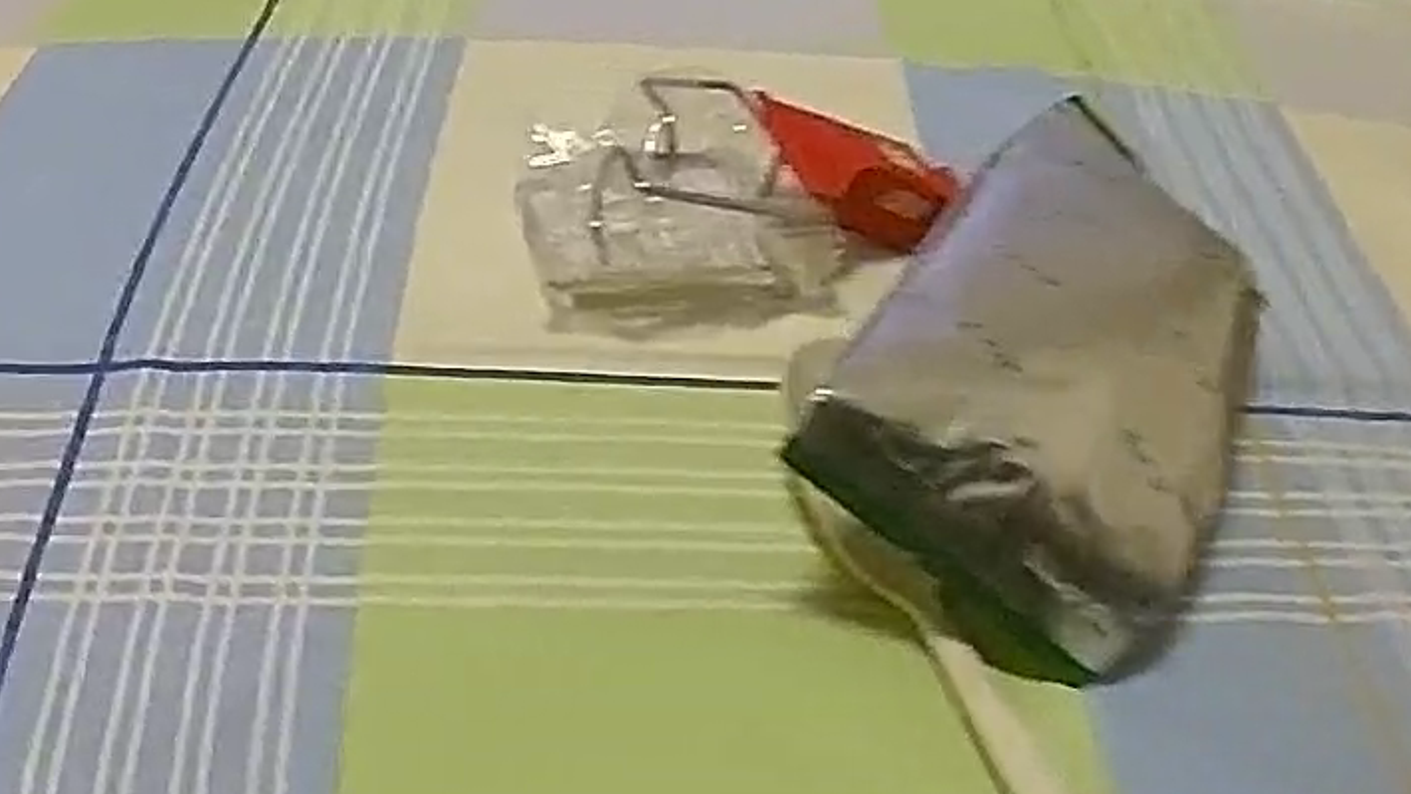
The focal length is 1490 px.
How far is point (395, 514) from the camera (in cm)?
31.0
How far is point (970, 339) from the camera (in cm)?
29.1
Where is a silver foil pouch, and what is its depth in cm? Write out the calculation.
Location: (1031, 420)
Opposite edges: (902, 277), (1215, 512)
Size in pixels = √((1215 − 902)² + (512 − 277)²) = 391 px
Actual size ≈ 8.1 cm
Distance from the camera = focal length × actual size ÷ size in pixels = 1490 × 8.1 ÷ 391 = 30.9 cm
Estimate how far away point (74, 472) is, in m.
0.31
